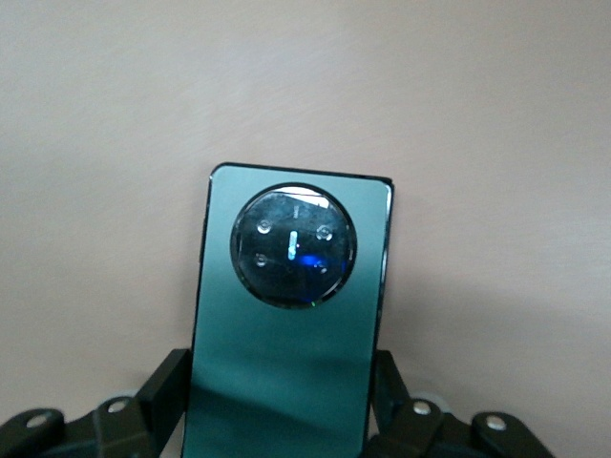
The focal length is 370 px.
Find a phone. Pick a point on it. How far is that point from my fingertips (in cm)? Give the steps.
Where the fingertips would meet: pixel (283, 364), depth ~ 16.4 cm
Phone: pixel (296, 239), depth ~ 13.4 cm
Forward = object depth - fingertip depth = 13.4 - 16.4 = -3.0 cm
Right of the fingertips ~ 0.7 cm
Down from the fingertips ~ -5.7 cm
Total distance = sqrt(forward**2 + right**2 + down**2) = sqrt((-3.0)**2 + 0.7**2 + (-5.7)**2) = 6.5 cm
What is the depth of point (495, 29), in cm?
15.3
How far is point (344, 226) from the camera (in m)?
0.134
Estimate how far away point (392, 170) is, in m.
0.155
